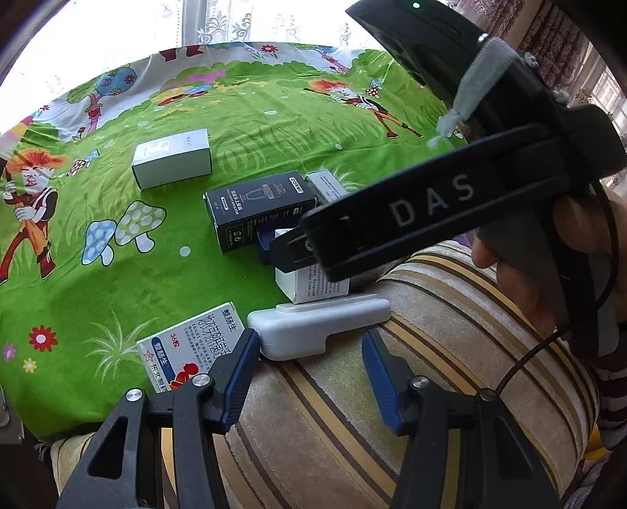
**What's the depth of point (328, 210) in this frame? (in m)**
0.062 metres

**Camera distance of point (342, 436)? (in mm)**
91 millimetres

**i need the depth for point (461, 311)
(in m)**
0.134 metres

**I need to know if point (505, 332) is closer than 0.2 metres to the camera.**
yes

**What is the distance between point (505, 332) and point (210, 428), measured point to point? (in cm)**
17.3 centimetres

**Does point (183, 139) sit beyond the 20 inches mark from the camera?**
no

